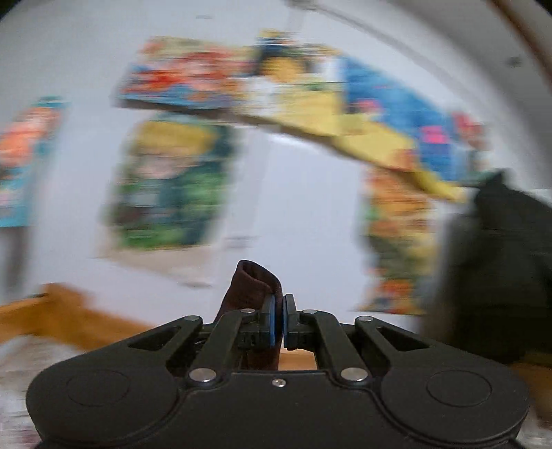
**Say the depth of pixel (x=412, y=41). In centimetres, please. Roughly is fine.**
Roughly 78 cm.

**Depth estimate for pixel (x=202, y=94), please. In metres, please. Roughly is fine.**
It's roughly 0.55 m from the lens.

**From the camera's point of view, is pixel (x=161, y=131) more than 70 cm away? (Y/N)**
N

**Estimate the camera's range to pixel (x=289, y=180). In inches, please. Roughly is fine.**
23 in or so.

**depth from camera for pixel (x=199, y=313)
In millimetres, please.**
About 515 mm from the camera.

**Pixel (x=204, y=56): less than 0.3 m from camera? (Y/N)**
N

